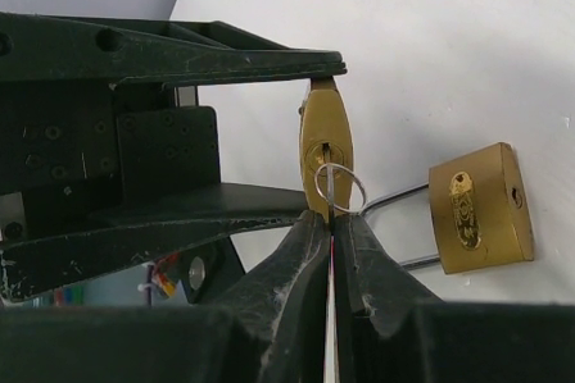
The rectangular brass padlock at (481,226) is approximately 5 cm in width.
The range from the camera to the rectangular brass padlock at (481,226) is 24 cm.
